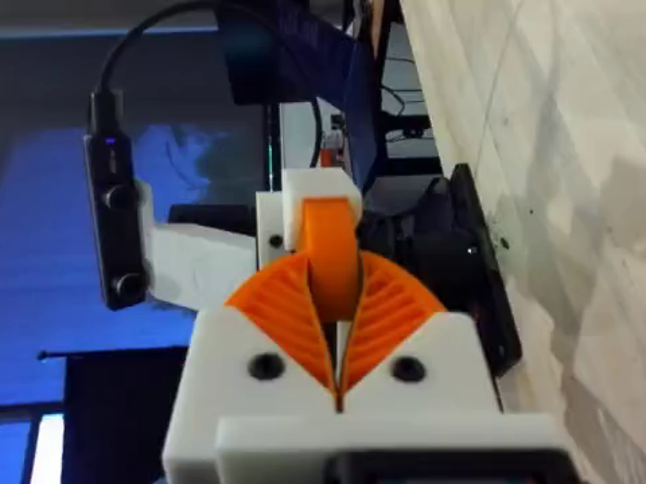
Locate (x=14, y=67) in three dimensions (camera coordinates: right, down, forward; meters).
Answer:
(-1.972, -1.115, 3.137)

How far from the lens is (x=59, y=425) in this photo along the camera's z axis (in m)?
2.251

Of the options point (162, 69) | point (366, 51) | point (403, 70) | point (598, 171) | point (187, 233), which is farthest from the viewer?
point (162, 69)

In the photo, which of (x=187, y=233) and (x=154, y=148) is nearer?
(x=187, y=233)

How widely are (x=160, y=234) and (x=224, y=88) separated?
2.849 meters

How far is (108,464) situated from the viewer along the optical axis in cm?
144.2

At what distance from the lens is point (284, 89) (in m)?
2.139

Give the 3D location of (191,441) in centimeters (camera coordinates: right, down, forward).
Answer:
(-2.6, 3.9, 9.7)

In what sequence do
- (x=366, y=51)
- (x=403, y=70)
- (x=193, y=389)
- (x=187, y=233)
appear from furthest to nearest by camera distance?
1. (x=403, y=70)
2. (x=366, y=51)
3. (x=187, y=233)
4. (x=193, y=389)

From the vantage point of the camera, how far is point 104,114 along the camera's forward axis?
329 millimetres

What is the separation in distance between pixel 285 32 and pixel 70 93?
2.532 metres

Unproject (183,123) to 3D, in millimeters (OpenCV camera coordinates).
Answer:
(-811, -696, 2864)

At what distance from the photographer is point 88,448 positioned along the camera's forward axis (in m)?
1.458

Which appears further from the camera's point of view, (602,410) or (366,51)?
(366,51)

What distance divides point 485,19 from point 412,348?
39.6 cm

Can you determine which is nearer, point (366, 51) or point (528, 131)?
point (528, 131)

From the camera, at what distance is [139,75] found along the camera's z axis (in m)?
3.088

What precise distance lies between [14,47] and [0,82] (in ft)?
1.006

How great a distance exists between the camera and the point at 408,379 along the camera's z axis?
112 millimetres

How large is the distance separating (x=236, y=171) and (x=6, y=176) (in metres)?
1.332

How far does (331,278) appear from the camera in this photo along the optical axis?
16.0 cm

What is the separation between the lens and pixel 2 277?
2.534m

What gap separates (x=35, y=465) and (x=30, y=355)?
0.502 meters
